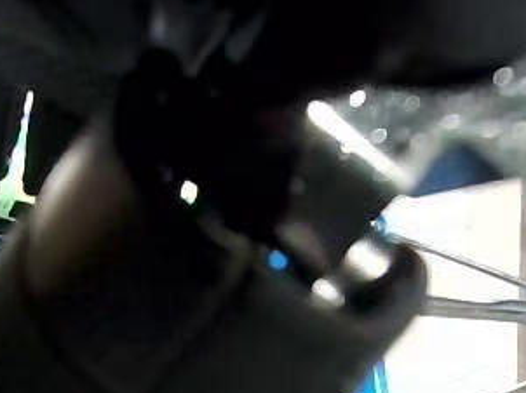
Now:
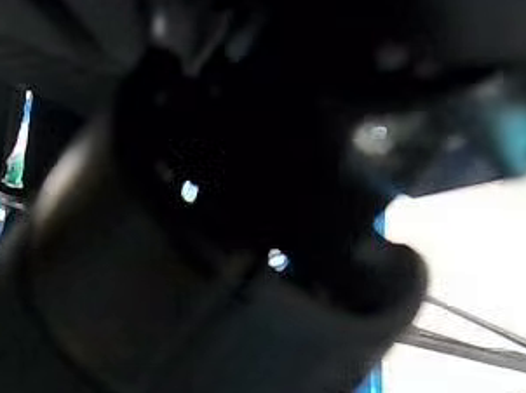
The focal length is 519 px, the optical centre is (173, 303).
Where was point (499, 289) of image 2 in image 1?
[444, 332]
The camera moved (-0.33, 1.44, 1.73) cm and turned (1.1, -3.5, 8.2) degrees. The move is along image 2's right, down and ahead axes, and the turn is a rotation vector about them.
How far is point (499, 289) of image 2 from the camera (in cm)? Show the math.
Same point in image 1: (444, 332)
Lens distortion: small
Corrected for the turn = (444, 332) rotated by (-1.1, 3.5, -8.2) degrees = (488, 300)
Parallax in x = 488 − 499 = -11 px
Pixels from centre = 488 − 173 = 315 px
Depth = (focal length × move right − pixels from centre × move ahead) / parallax = (519 × (-0.33) − 315 × 1.73) / (-11) = (-171.27 − 544.95) / (-11) = -716.22 / (-11) = 65.1 cm
